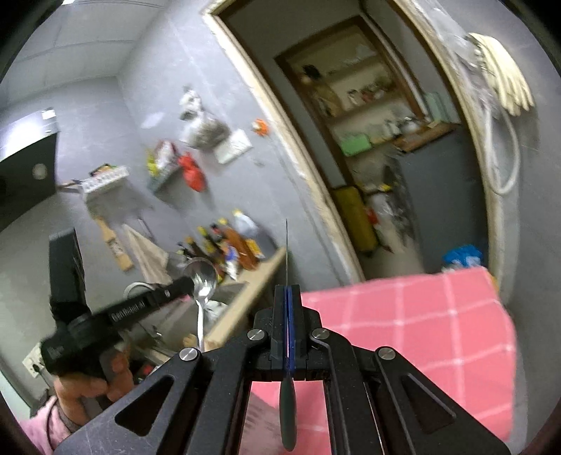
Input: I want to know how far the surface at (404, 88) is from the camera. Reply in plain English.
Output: I'd estimate 127.6 cm.
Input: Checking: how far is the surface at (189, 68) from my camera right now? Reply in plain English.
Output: Its depth is about 70.5 cm.
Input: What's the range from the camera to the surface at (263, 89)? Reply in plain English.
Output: Estimated at 68.3 cm.
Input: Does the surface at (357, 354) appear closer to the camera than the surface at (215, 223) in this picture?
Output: yes
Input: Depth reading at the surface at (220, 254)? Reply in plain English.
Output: 104.8 cm or so.
